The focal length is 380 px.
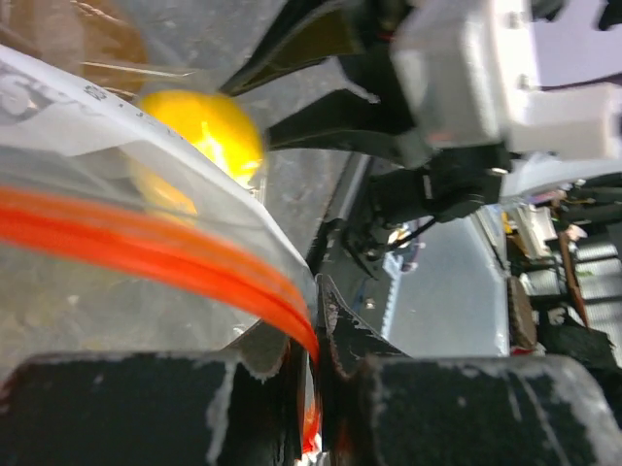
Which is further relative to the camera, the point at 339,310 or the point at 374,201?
the point at 374,201

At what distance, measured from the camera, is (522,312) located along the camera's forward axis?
1.695 m

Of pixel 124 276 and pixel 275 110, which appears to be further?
pixel 275 110

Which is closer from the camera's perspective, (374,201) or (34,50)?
(34,50)

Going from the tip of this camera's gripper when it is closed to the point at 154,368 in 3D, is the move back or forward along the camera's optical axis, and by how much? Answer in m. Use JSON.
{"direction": "back", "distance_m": 0.115}

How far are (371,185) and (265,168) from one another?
16.3 cm

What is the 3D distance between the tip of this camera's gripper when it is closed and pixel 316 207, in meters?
0.225

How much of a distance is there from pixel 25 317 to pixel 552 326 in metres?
4.112

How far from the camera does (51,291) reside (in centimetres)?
17.8

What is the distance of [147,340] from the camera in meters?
0.209

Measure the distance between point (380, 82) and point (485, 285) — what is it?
2.285ft

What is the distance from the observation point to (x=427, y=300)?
0.524m

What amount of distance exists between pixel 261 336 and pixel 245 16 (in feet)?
1.153

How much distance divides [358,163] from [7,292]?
36.5 cm

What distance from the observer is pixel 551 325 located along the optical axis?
3478 millimetres

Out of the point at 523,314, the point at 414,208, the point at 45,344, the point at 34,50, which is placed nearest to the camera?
the point at 45,344

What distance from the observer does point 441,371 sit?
0.110 feet

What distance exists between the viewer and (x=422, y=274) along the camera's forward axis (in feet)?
1.738

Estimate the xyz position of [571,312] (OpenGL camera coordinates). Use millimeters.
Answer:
(2348, -735, -3456)

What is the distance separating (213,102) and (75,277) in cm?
11.6

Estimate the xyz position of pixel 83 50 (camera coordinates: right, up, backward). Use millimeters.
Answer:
(-136, 105, -217)

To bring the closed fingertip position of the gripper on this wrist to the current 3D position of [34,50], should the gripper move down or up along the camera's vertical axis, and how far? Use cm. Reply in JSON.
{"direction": "up", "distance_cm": 11.4}

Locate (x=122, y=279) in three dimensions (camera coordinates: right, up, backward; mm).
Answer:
(-106, -26, -206)

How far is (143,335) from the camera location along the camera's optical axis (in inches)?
8.18

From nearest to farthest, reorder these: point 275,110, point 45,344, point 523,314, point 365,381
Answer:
point 365,381, point 45,344, point 275,110, point 523,314

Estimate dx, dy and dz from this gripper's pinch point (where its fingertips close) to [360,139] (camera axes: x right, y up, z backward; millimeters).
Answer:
(25, 69, -52)

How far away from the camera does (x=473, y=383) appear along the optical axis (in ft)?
0.107
